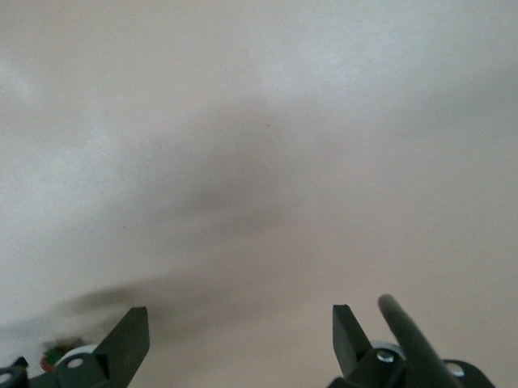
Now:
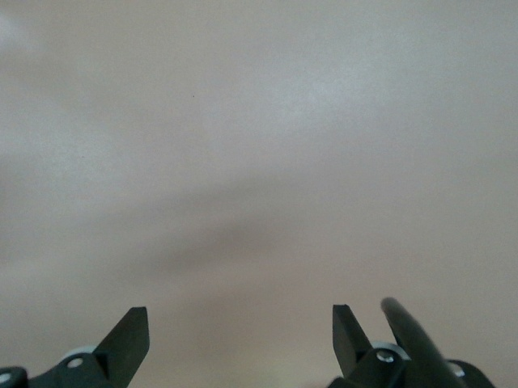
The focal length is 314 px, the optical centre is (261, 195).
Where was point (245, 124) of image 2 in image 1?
[350, 163]
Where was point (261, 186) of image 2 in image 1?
[376, 244]
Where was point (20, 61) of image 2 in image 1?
[18, 117]
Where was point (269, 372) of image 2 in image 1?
out of view
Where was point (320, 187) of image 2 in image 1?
[464, 238]
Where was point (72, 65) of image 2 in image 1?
[88, 111]
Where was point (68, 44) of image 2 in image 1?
[77, 81]
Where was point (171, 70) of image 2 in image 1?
[231, 99]
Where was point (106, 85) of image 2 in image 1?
[140, 132]
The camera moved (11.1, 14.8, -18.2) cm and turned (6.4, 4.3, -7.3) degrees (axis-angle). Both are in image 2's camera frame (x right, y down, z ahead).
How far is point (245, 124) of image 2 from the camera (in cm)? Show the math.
Same point in image 1: (350, 163)
Lens distortion: small
Corrected for the turn = (350, 163) rotated by (-6.4, -4.3, 7.3) degrees = (326, 208)
Shift in y = 208 - 124 = 84 px
Pixels from centre = 208 - 195 = 13 px
Depth = (focal length * move down - pixels from centre * move ahead) / shift = (314 * 14.8 - 13 * (-18.2)) / 84 = (4647.2 - (-236.6)) / 84 = 4883.8 / 84 = 58.1 cm
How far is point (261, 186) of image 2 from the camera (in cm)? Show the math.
Same point in image 1: (376, 244)
Lens distortion: small
Corrected for the turn = (376, 244) rotated by (-6.4, -4.3, 7.3) degrees = (343, 292)
Shift in y = 292 - 186 = 106 px
Pixels from centre = 292 - 195 = 97 px
Depth = (focal length * move down - pixels from centre * move ahead) / shift = (314 * 14.8 - 97 * (-18.2)) / 106 = (4647.2 - (-1765.4)) / 106 = 6412.6 / 106 = 60.5 cm
